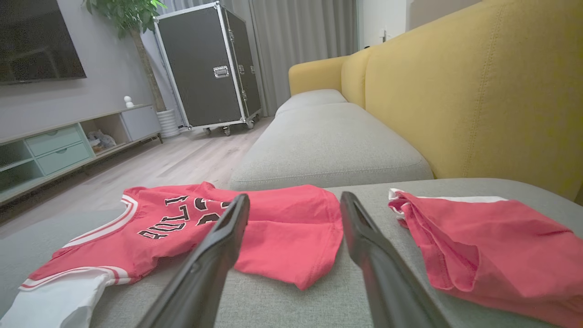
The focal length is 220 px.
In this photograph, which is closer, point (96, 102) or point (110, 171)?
point (110, 171)

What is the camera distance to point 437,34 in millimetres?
565

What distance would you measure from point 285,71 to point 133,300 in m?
3.491

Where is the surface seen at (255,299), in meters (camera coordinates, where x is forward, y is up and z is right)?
(0.211, -0.111, -0.034)

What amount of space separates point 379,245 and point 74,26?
11.026 ft

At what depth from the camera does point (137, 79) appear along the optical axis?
9.332 feet

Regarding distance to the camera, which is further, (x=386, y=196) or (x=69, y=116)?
(x=69, y=116)

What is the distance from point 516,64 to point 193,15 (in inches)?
102.83

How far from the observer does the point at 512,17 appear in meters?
0.375

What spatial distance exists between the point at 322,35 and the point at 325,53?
233 millimetres

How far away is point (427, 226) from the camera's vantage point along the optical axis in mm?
210

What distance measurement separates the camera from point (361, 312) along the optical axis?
190 mm

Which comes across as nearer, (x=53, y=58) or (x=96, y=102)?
(x=53, y=58)

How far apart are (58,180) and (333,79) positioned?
2.851 metres

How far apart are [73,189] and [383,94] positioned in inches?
91.11

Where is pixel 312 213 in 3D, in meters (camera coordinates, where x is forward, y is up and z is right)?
(0.297, -0.041, 0.029)

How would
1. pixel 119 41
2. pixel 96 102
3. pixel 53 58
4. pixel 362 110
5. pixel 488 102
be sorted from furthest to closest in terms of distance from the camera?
1. pixel 119 41
2. pixel 96 102
3. pixel 53 58
4. pixel 362 110
5. pixel 488 102

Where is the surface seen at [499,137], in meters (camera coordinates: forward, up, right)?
(0.443, 0.093, 0.425)

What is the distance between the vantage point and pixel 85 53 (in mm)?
2206

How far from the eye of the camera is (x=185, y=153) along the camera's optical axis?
7.223ft

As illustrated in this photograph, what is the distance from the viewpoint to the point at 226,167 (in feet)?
5.471

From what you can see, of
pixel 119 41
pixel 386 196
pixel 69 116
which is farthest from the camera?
pixel 119 41

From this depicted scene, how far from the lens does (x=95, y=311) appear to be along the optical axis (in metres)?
0.222
